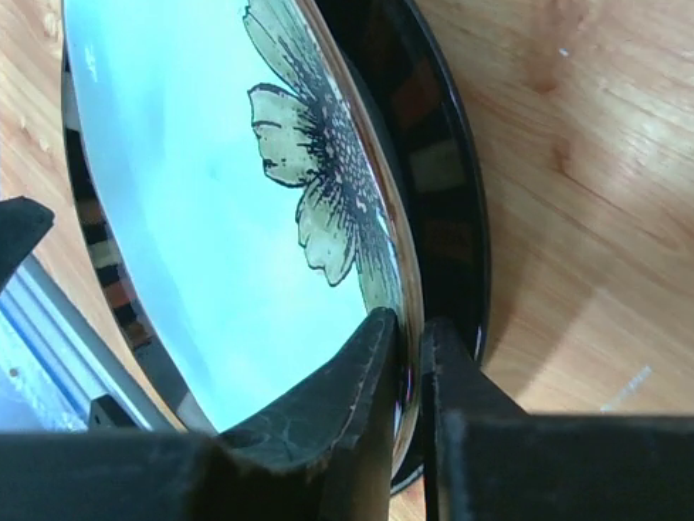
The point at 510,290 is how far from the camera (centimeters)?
17.5 cm
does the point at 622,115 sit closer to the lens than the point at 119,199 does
yes
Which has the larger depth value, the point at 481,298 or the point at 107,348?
the point at 107,348
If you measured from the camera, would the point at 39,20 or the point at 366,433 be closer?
the point at 366,433
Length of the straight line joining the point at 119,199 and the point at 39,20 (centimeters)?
13.5 cm
